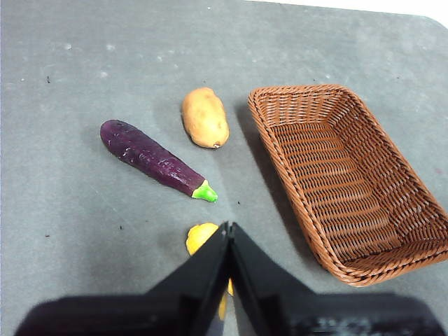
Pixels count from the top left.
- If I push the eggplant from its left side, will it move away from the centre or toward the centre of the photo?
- toward the centre
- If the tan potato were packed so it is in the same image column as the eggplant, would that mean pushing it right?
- no
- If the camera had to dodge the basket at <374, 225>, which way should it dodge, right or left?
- left
